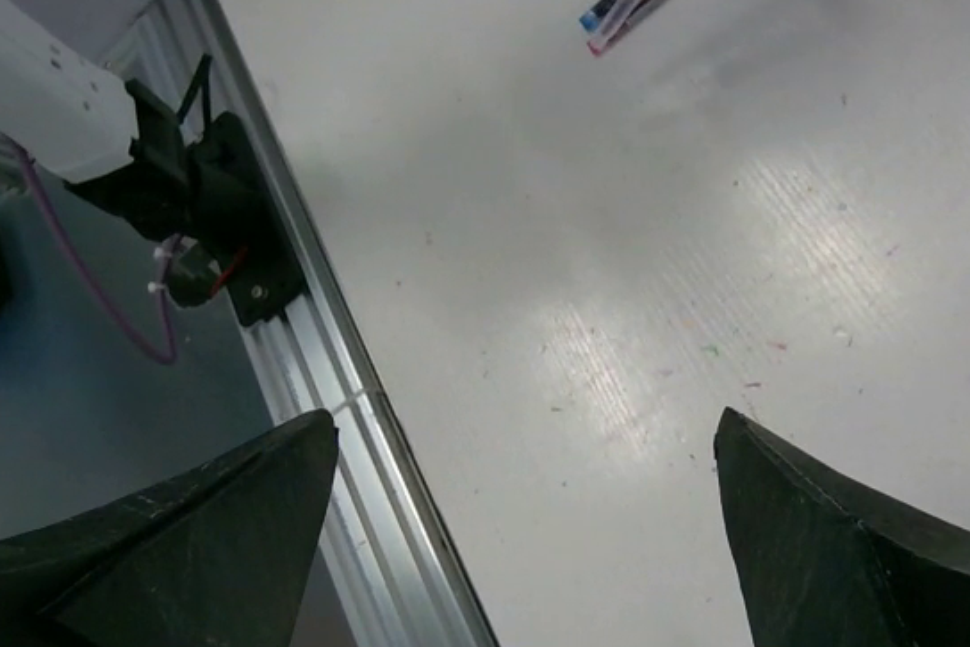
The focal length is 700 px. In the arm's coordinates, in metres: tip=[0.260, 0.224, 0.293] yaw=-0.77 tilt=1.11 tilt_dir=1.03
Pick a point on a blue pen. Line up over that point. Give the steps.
Blue pen: pixel (598, 11)
Spot straight below the gripper: (753, 458)
Error right in the image ≈ -0.086 m
Error up in the image ≈ 0.304 m
Image right, in the arm's axes = (cos(yaw), sin(yaw)) = (cos(-0.77), sin(-0.77)) = (0.718, -0.696)
Image up, in the arm's axes = (-sin(yaw), cos(yaw)) = (0.696, 0.718)
Move = error right × image right + error up × image up = -0.086 × (0.718, -0.696) + 0.304 × (0.696, 0.718) = (0.150, 0.278) m
Goal = tip + move = (0.260, 0.224) + (0.150, 0.278) = (0.410, 0.502) m
Length of the move = √(0.150² + 0.278²) = 0.316 m
Already lined up (within 0.02 m)? 0.316 ≥ 0.02, so no
